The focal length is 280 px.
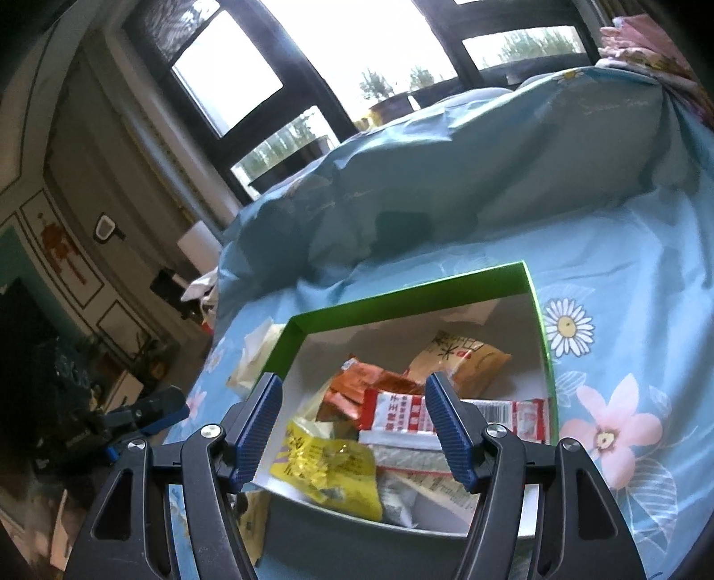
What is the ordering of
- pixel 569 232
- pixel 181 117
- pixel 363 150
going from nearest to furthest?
1. pixel 569 232
2. pixel 363 150
3. pixel 181 117

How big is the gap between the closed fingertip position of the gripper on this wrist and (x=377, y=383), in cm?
7.7

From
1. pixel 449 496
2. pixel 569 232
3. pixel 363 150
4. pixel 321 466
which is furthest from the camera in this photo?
pixel 363 150

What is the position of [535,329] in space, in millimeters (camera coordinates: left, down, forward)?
(-165, 22, 213)

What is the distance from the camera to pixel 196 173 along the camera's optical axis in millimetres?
1095

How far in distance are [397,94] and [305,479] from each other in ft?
4.192

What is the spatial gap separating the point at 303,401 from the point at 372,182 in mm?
379

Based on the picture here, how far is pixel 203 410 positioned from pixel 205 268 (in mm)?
889

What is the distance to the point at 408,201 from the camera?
442 millimetres

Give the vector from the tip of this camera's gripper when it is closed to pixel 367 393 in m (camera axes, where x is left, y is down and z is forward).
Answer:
(-0.009, 0.028, 0.064)

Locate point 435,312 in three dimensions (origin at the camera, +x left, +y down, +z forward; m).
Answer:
(-0.080, 0.007, 0.262)

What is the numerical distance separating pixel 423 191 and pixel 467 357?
1.045ft

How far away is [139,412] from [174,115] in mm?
1537

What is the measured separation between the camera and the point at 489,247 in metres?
0.338

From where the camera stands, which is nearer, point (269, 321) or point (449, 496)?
point (449, 496)

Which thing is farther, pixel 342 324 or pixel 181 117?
pixel 181 117

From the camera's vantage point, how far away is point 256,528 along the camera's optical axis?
0.198 meters

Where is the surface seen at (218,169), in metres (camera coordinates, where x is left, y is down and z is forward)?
(0.704, -0.707, 1.182)

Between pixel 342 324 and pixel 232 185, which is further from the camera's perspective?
pixel 232 185

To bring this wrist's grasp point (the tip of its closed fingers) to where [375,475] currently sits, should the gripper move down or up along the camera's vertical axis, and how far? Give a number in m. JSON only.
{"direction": "down", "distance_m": 0.073}

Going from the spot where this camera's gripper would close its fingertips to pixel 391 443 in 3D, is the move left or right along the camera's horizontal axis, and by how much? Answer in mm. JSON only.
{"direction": "right", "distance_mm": 23}

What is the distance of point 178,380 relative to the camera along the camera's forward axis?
1.648 m

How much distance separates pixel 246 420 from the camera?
0.081m

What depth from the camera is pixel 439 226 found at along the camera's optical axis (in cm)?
42.4

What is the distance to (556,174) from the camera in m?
0.299

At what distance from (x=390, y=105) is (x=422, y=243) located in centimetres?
91.3

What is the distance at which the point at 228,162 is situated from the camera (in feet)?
3.805
